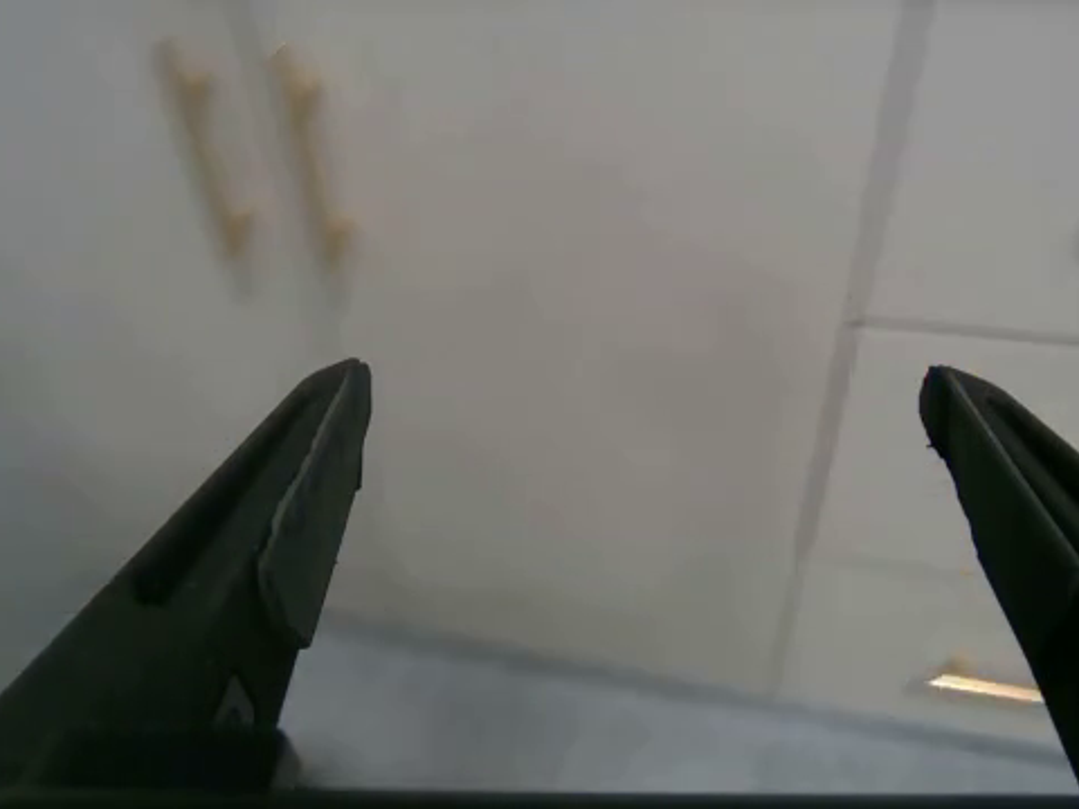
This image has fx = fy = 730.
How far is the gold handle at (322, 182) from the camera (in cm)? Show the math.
Actual size ≈ 12.6 cm
Edges: (291, 53), (341, 258)
Apparent size = √((341 − 291)² + (258 − 53)²) = 211 px
Distance from the camera = focal length × actual size ÷ apparent size = 730 × 12.6 ÷ 211 = 43.6 cm
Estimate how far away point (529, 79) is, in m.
0.394
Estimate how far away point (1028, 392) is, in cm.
44.3
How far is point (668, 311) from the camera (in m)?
0.461
